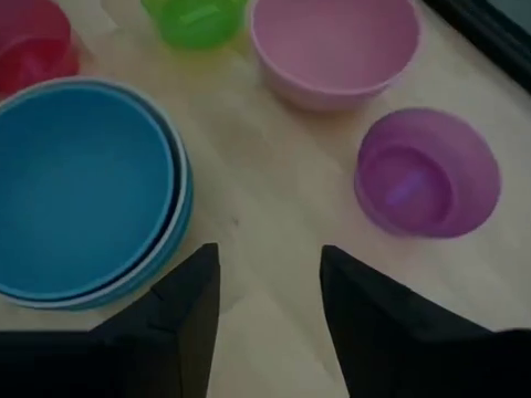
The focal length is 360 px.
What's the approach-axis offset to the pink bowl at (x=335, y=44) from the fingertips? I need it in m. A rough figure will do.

0.31m

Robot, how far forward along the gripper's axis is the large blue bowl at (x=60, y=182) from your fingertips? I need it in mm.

185mm

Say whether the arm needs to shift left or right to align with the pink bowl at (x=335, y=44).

right

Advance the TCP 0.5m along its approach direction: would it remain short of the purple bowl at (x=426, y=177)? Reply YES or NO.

NO

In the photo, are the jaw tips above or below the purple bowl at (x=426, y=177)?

below

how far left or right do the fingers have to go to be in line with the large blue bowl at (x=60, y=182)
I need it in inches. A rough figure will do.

6in to the left

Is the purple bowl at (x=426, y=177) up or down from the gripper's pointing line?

down

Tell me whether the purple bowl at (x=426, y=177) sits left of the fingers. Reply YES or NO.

NO

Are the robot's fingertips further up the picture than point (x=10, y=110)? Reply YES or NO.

NO

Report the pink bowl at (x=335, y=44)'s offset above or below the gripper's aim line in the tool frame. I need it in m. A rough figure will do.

0.08m up

